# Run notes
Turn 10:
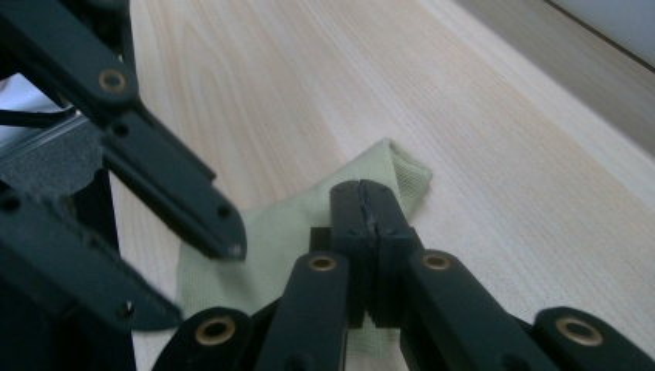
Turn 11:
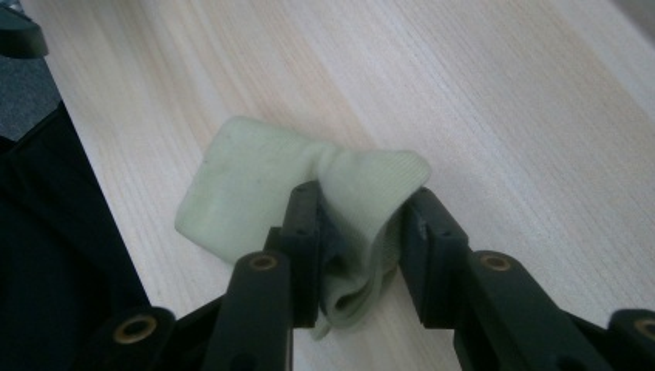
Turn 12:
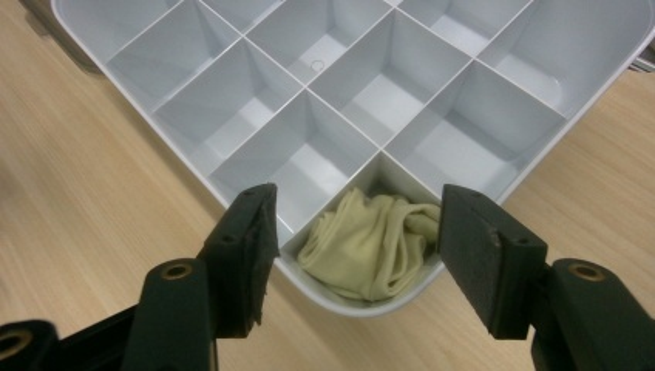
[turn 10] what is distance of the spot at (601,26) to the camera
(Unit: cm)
Looks like 14.7 cm.
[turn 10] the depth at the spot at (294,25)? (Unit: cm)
19.8 cm, roughly.
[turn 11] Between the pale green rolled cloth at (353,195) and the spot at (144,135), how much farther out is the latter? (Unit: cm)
It's 5.8 cm farther away.
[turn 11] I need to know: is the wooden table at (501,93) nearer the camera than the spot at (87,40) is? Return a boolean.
true
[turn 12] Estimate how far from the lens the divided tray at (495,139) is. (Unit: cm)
About 23.7 cm.
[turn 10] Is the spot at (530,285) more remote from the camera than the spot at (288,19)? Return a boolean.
false
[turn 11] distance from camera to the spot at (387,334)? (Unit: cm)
11.9 cm from the camera.
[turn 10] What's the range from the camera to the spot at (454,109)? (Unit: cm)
It's 15.1 cm away.
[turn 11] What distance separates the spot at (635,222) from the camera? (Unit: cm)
I'd estimate 10.9 cm.
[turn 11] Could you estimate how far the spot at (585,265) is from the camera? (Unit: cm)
Depth: 11.0 cm.
